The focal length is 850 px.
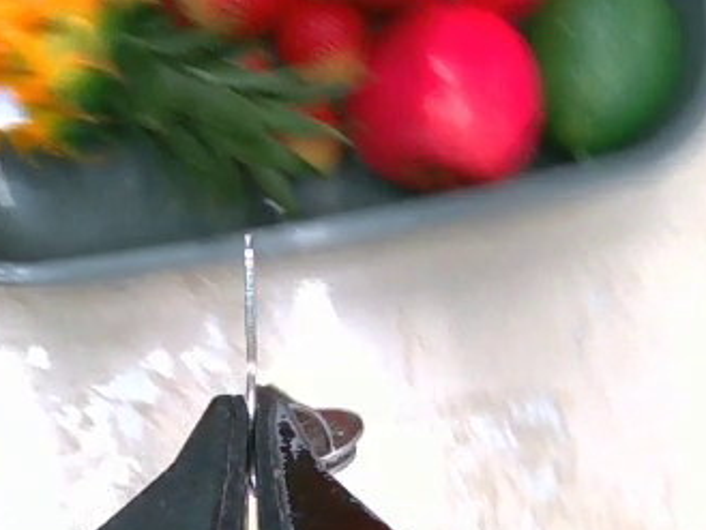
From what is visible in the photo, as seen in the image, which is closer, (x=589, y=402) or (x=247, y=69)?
(x=247, y=69)

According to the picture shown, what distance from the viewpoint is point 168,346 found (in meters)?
0.371

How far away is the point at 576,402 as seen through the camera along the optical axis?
1.305 feet

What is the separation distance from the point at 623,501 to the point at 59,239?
0.926 feet

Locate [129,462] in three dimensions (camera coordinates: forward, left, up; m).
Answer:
(0.361, 0.099, -0.087)

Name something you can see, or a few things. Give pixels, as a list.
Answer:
- key [247,312]

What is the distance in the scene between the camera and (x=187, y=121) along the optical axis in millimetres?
315

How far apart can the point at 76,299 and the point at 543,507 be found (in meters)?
0.231

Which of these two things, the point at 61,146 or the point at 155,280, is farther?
the point at 155,280

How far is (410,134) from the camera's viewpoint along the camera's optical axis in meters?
0.332

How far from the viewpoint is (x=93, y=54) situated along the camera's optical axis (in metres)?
0.298

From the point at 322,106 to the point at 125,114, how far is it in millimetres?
78

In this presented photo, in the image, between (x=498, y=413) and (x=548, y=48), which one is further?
(x=498, y=413)

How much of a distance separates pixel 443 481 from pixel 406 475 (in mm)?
17

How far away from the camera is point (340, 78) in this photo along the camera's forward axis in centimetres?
34.4

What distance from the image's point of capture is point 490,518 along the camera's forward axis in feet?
1.257

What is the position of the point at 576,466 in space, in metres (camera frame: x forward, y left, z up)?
(0.393, -0.101, -0.093)

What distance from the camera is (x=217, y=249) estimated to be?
0.318 m
